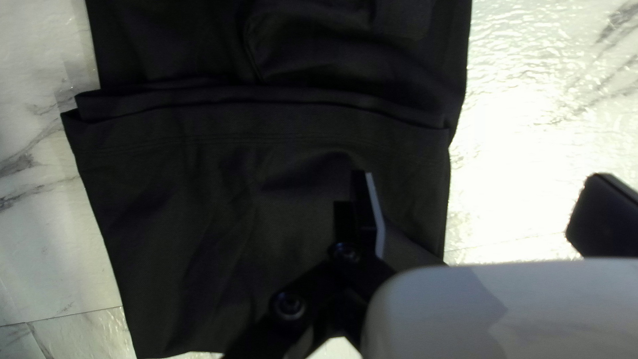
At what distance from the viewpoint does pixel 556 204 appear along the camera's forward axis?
269 millimetres

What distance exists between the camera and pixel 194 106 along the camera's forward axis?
0.742 ft

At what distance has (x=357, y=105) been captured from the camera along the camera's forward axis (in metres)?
0.23

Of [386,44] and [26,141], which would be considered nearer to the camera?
[386,44]

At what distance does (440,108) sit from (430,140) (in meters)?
0.02

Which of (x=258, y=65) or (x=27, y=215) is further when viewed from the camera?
(x=27, y=215)

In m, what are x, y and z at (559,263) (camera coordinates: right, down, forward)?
(0.054, 0.017, 0.082)

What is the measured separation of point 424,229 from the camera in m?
0.25

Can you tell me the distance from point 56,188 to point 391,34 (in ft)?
0.83

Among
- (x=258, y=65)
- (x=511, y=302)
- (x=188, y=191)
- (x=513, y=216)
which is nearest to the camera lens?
(x=511, y=302)

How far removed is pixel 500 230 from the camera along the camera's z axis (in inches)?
10.88

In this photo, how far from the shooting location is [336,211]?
13.5cm

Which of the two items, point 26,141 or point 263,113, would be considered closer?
point 263,113

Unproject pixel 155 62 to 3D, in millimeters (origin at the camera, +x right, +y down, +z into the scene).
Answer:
(-101, -77, 222)

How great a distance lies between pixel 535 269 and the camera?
0.08 metres

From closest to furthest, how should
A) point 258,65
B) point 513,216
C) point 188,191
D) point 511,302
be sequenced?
point 511,302 → point 258,65 → point 188,191 → point 513,216

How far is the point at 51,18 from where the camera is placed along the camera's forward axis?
0.739 ft

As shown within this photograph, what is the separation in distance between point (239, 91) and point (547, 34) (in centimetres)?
19.8

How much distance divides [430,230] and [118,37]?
0.23 metres

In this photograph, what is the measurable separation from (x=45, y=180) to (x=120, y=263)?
3.14 inches

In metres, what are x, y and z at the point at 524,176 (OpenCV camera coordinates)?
(0.146, -0.010, 0.262)

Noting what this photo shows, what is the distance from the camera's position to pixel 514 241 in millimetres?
279

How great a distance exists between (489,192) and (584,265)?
196mm
